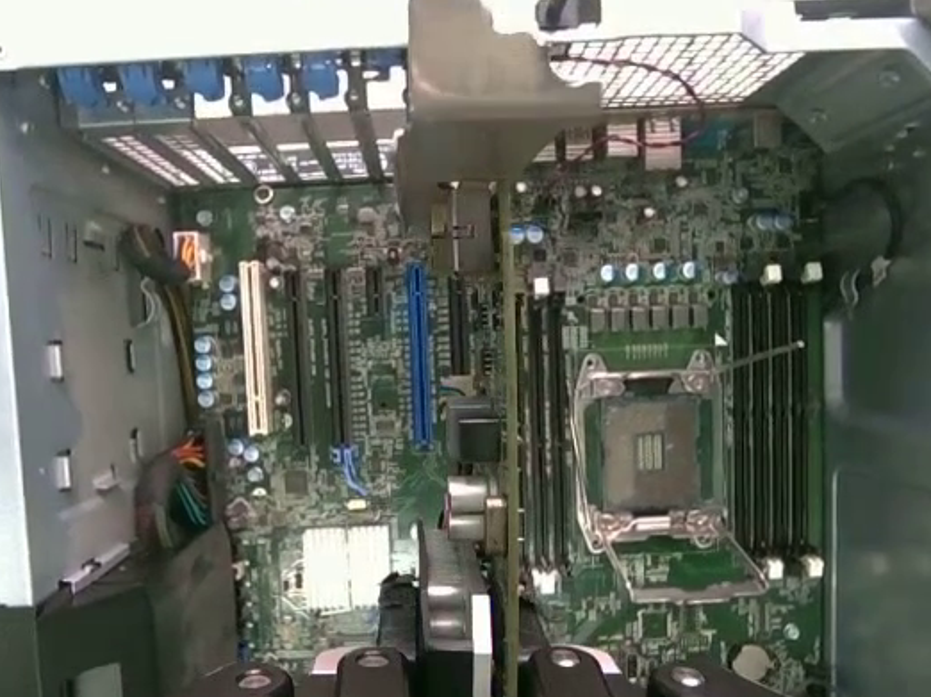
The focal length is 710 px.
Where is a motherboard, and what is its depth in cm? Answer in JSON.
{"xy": [662, 275], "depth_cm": 34.8}
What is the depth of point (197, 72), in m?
0.232
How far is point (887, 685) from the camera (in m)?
0.318
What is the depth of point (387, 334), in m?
0.358
